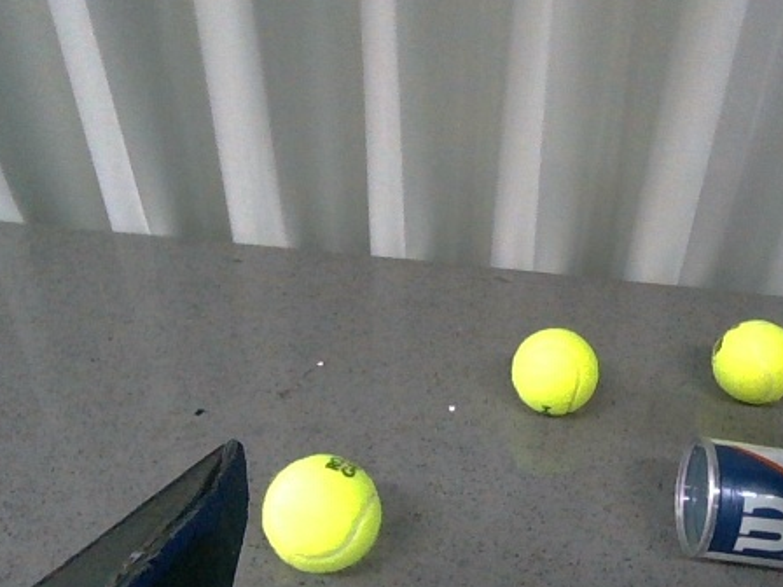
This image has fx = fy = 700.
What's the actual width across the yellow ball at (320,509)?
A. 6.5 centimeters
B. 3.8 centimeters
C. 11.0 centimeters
A. 6.5 centimeters
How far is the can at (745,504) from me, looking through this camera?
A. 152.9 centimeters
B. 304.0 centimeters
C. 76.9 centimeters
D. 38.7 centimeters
D. 38.7 centimeters
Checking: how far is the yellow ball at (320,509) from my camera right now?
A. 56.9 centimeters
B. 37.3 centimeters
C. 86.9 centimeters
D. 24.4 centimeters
B. 37.3 centimeters
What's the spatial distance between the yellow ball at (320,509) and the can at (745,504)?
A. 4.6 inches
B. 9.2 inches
B. 9.2 inches
